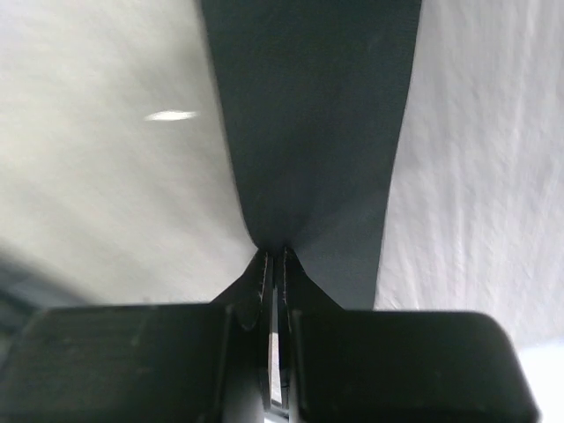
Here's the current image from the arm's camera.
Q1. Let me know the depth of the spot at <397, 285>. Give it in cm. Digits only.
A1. 20.5

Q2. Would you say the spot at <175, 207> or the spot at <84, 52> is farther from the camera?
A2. spot at <175, 207>

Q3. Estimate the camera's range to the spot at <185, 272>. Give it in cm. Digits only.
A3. 18.0

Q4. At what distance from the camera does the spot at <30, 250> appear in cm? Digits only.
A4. 15.8

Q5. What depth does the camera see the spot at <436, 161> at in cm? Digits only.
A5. 13.8

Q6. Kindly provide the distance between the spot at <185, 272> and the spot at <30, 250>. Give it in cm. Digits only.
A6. 7.1

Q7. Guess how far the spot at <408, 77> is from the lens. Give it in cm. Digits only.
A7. 11.1

